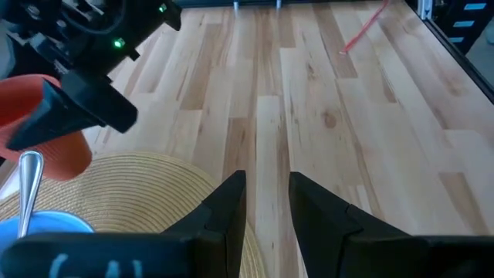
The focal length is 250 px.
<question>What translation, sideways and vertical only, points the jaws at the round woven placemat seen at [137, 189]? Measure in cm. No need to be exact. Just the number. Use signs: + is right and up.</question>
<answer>[-15, -11]</answer>
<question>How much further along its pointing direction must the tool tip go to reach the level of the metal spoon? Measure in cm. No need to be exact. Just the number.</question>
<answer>11</answer>
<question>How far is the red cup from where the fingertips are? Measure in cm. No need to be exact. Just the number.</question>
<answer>25</answer>
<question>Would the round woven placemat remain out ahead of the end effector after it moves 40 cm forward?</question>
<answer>no</answer>
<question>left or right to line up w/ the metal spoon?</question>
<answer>left</answer>
